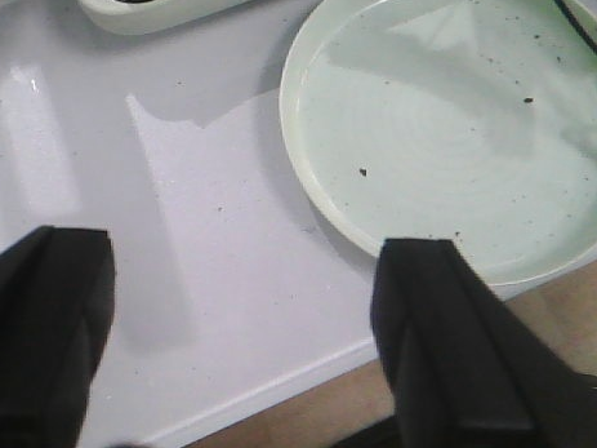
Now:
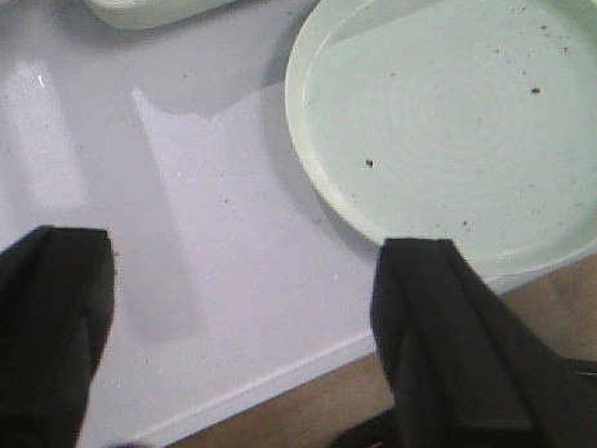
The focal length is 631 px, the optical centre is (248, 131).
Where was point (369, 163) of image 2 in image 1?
[362, 172]
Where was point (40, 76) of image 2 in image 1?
[34, 82]
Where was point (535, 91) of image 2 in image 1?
[528, 100]
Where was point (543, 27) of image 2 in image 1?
[536, 37]
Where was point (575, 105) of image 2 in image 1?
[568, 115]
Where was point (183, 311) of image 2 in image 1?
[175, 319]
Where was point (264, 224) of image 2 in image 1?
[258, 231]
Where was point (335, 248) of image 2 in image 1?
[329, 256]
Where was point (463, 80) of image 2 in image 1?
[457, 90]
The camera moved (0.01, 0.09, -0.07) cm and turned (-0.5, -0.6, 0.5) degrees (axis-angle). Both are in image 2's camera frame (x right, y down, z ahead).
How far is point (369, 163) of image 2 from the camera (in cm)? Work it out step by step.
Same point in image 1: (362, 172)
Lens distortion: small
With the camera's turn undone = (362, 172) rotated by (0.5, 0.6, -0.5) degrees = (369, 166)
Shift in y = 166 - 163 = 3 px, too small to triangulate
Estimated depth ≈ 33.3 cm
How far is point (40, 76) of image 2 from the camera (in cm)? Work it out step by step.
Same point in image 1: (34, 82)
Lens distortion: small
With the camera's turn undone = (34, 82) rotated by (0.5, 0.6, -0.5) degrees = (41, 78)
Shift in y = 78 - 76 = 2 px, too small to triangulate
Estimated depth ≈ 36.9 cm
